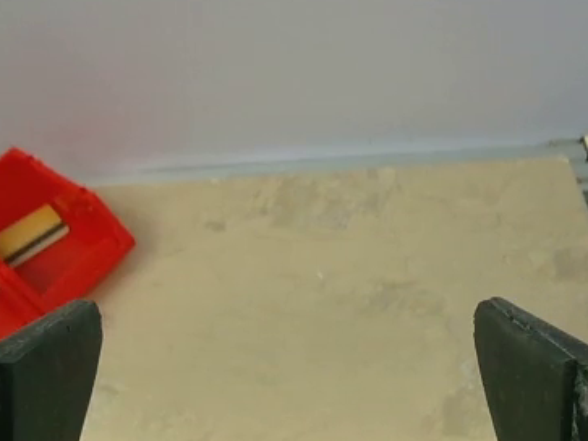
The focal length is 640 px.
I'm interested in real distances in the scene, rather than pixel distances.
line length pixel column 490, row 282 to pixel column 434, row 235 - 7.8 cm.
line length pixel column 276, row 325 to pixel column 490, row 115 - 33.7 cm.
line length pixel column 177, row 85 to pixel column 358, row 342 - 33.1 cm.
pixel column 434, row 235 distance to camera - 67.8 cm.
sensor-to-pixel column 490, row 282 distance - 63.6 cm.
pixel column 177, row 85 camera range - 68.5 cm.
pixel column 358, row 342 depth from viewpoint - 61.0 cm.
